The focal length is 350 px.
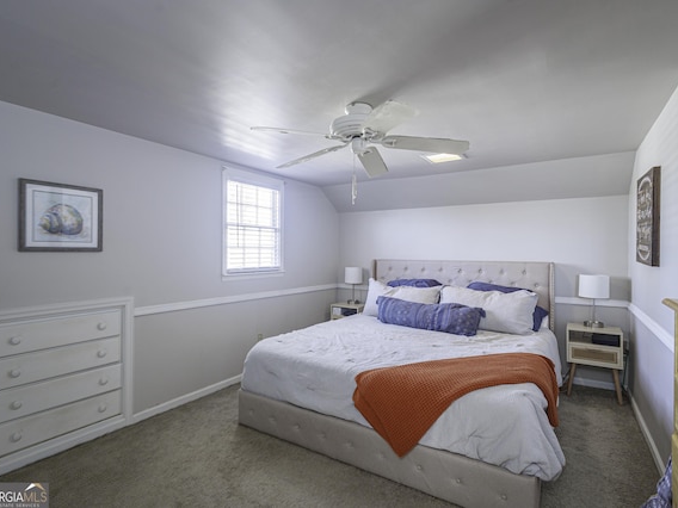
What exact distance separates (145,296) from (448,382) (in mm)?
2666

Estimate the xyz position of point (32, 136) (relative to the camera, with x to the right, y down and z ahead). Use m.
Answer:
(-2.15, -0.83, 2.59)

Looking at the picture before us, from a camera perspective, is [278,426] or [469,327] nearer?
[278,426]

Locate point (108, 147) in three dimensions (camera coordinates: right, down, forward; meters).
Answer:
(-1.87, -0.87, 2.96)

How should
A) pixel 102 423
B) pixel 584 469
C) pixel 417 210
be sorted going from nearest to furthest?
pixel 584 469 < pixel 102 423 < pixel 417 210

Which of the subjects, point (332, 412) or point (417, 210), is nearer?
point (332, 412)

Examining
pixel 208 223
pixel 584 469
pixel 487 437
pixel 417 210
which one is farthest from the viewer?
pixel 417 210

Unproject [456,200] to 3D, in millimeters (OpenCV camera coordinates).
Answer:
(1533, -689, 4505)

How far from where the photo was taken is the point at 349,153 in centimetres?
335

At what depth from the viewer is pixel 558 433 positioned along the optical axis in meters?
2.75

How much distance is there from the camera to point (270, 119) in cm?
259

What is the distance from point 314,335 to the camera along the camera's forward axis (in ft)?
10.7

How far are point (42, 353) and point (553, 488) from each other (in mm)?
3547

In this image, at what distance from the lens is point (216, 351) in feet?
12.5

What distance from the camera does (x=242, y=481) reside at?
228cm

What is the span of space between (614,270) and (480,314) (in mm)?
1618

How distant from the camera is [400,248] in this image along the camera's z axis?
5.03 m

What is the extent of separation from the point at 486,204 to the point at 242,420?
361cm

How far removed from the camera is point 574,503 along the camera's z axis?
1.97 m

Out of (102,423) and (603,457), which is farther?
(102,423)

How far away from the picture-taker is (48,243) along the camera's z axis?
2.66 m

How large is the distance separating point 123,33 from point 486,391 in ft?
8.42

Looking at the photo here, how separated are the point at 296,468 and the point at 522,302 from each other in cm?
253
